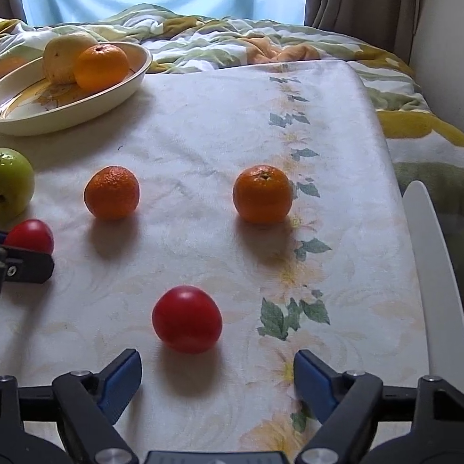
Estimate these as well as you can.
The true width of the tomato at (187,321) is 0.032 m.
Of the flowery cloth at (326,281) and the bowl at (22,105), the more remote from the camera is the bowl.
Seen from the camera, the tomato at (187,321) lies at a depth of 0.153 m.
